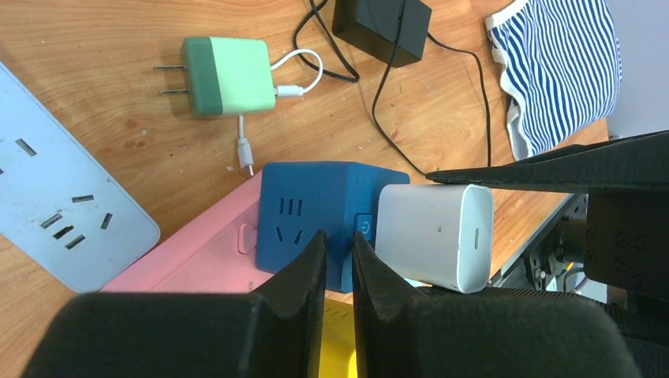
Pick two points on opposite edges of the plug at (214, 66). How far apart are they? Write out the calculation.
Physical size ~ 4.1 cm
Endpoints: (212, 37), (219, 116)
Size in pixels = sqrt((219 - 212)**2 + (116 - 37)**2) = 79 px
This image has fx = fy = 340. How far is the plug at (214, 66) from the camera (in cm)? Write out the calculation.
Distance from the camera = focal length * physical size / size in pixels = 340 * 4.1 / 79 = 17.6 cm
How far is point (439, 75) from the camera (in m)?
0.33
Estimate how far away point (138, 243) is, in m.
0.16
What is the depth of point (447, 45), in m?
0.34
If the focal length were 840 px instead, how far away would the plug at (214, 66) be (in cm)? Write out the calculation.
Distance from the camera = focal length * physical size / size in pixels = 840 * 4.1 / 79 = 43.6 cm
